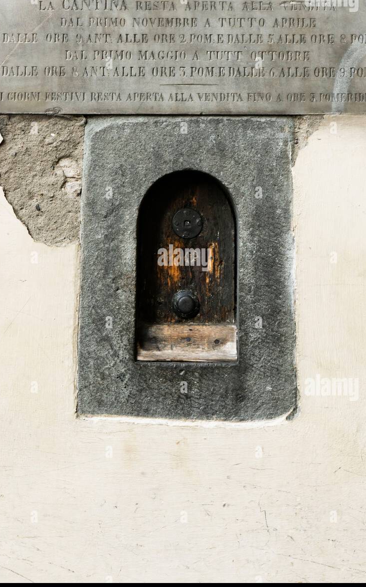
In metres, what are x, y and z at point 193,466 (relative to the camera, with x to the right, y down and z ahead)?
(0.06, 0.97, 2.95)

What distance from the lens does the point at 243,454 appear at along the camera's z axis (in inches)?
116

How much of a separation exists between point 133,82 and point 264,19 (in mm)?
835

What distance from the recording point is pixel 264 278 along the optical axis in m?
2.99

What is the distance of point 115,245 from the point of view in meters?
3.00

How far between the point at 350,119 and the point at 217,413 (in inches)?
73.0

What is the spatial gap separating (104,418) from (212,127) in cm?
178

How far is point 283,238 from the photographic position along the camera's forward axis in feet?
9.83

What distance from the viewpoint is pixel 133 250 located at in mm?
3006

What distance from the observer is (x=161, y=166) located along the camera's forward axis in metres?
2.99

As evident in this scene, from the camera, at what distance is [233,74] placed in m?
2.98

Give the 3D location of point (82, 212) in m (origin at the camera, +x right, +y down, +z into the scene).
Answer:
(-0.59, -0.47, 3.01)

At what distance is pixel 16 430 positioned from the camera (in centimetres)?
300

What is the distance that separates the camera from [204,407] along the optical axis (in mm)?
2965

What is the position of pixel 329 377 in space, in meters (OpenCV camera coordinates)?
(0.83, 0.48, 2.96)

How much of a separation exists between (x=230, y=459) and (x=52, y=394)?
1.08m

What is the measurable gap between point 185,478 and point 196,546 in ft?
1.22

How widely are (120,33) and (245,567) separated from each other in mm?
3111
